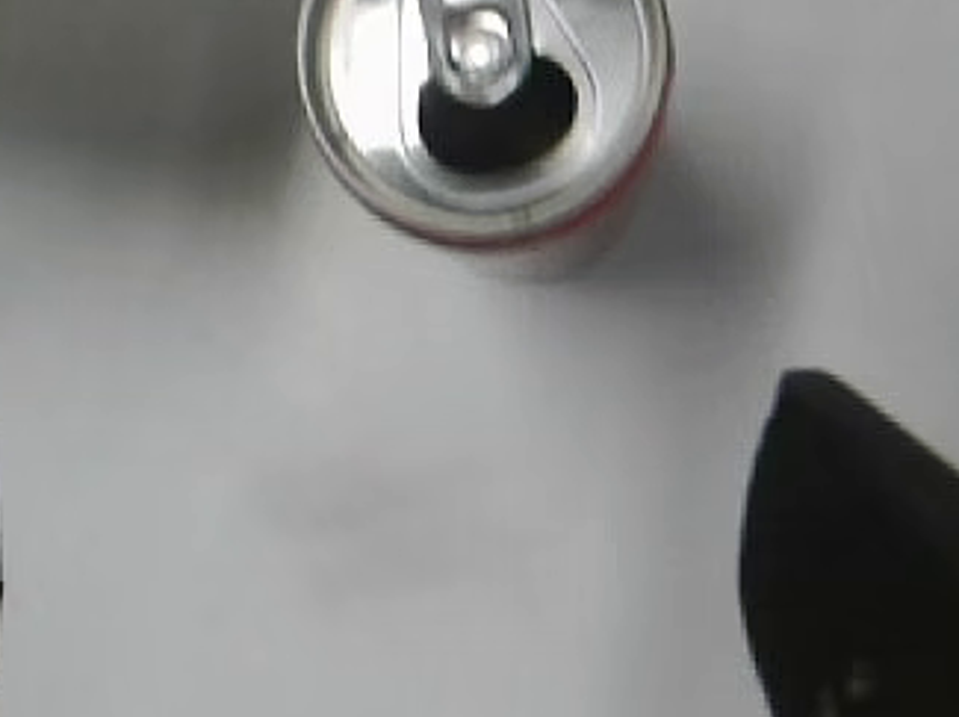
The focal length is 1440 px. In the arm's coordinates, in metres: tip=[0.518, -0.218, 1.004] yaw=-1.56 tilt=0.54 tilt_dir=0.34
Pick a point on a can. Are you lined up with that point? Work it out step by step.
Can: pixel (482, 51)
Spot straight below the gripper: (534, 381)
Offset right in the picture ≈ 0.003 m
Offset up in the picture ≈ 0.051 m
Picture right, in the arm's axes = (cos(yaw), sin(yaw)) = (cos(-1.56), sin(-1.56)) = (0.011, -1.000)
Picture up, in the arm's axes = (-sin(yaw), cos(yaw)) = (1.000, 0.011)
Move = offset right * picture right + offset up * picture up = 0.003 * (0.011, -1.000) + 0.051 * (1.000, 0.011) = (0.051, -0.002) m
Goal = tip + move = (0.518, -0.218) + (0.051, -0.002) = (0.569, -0.220) m
Distance to move = sqrt(0.051^2 + (-0.002)^2) = 0.051 m
Lined up (within 0.02 m)? 0.051 >= 0.02, so no
